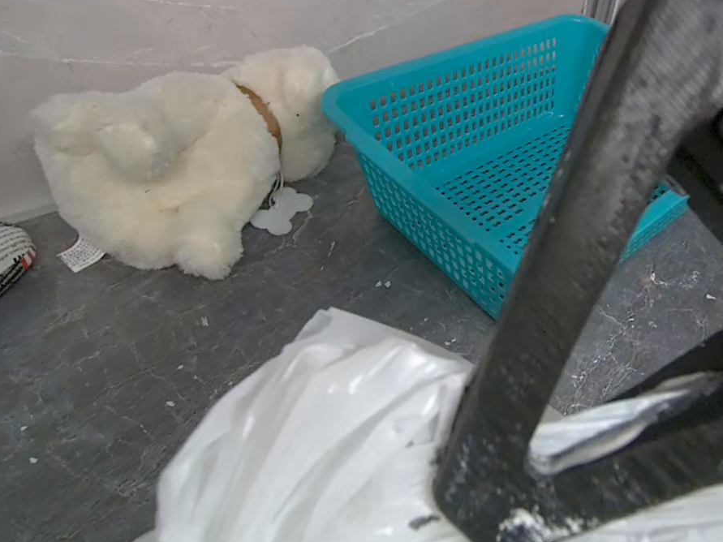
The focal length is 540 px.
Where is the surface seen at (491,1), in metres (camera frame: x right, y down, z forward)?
(0.163, -0.317, 0.659)

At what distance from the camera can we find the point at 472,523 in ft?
0.245

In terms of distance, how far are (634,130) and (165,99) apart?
16.28 inches

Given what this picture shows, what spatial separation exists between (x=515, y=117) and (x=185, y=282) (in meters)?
0.369

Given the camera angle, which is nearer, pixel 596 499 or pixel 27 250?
pixel 596 499

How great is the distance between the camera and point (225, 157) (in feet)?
1.521

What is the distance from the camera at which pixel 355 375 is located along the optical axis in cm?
8.7

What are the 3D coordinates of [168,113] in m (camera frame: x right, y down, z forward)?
(-0.125, -0.102, 0.418)

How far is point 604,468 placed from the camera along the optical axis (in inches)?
2.58

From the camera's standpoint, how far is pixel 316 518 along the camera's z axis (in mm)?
86

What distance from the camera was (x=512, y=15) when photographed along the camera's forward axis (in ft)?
2.265

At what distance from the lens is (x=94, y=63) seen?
523 mm

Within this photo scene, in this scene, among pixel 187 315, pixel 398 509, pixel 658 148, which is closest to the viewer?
pixel 658 148

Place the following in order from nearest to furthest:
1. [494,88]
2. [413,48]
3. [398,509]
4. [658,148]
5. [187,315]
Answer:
1. [658,148]
2. [398,509]
3. [187,315]
4. [494,88]
5. [413,48]

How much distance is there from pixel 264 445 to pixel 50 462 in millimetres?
341

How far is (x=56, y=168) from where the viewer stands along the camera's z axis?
1.457ft

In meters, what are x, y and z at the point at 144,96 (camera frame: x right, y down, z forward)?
(-0.140, -0.112, 0.420)

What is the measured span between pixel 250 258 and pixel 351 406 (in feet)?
1.350

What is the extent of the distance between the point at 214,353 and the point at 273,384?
13.57 inches

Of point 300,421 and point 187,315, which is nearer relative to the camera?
point 300,421

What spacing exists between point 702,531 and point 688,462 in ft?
0.043

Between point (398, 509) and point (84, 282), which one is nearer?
point (398, 509)

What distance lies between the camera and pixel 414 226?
45.4 cm
